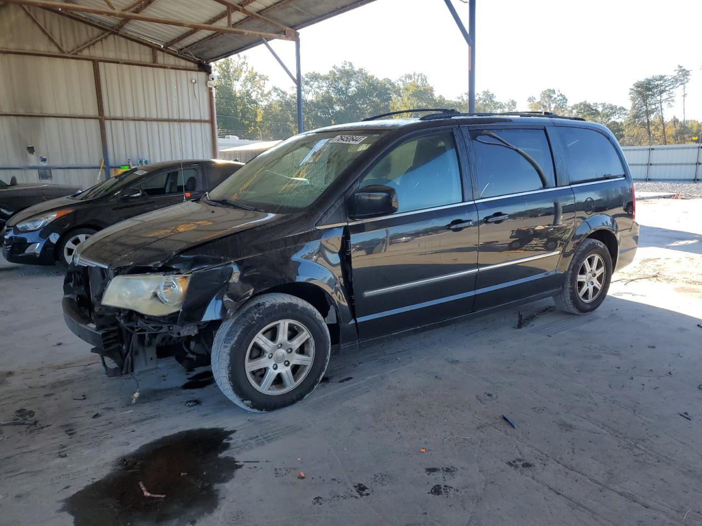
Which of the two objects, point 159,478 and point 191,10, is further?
point 191,10

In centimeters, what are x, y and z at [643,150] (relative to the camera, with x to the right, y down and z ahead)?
(1655, -638, 2905)

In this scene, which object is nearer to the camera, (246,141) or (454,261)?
(454,261)

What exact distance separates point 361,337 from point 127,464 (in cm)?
161

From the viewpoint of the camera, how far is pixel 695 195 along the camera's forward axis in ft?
58.8

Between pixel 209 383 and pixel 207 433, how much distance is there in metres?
0.72

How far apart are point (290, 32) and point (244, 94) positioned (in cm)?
5359

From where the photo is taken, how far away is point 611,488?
8.27 ft

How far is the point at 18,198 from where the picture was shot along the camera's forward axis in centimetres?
939

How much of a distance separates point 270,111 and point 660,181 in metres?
51.7

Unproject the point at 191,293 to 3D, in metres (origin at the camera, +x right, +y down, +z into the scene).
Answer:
(-0.90, 0.17, 2.90)

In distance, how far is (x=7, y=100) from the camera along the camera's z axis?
14102 mm

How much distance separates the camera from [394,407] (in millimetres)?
3312

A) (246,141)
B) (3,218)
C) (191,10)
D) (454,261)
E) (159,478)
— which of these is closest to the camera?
(159,478)

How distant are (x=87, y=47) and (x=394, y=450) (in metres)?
16.1

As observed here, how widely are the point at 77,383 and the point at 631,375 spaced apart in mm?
4028

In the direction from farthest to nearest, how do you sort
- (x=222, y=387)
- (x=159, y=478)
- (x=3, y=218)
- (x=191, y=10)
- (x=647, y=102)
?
(x=647, y=102) > (x=191, y=10) > (x=3, y=218) > (x=222, y=387) > (x=159, y=478)

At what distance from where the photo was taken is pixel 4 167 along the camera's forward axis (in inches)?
562

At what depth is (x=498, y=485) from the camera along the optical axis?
2543mm

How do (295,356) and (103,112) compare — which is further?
(103,112)

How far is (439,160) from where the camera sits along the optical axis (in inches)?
149

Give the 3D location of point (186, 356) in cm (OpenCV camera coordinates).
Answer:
(-104, 59, 327)

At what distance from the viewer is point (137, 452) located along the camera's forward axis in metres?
2.84
